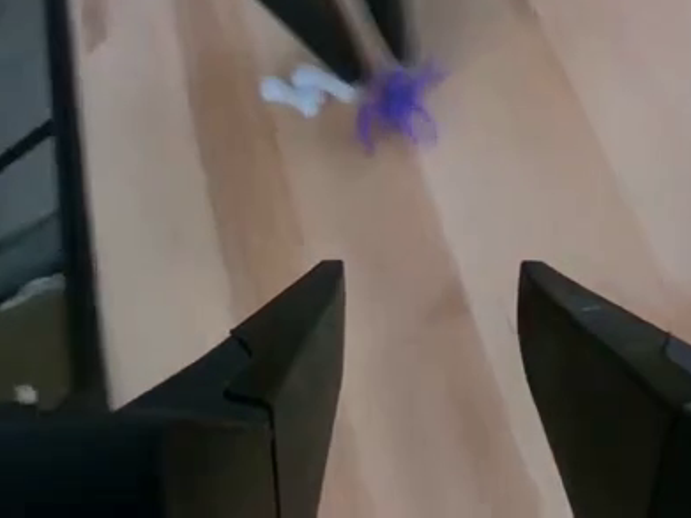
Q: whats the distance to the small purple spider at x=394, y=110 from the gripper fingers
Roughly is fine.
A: Something like 0.08 m.
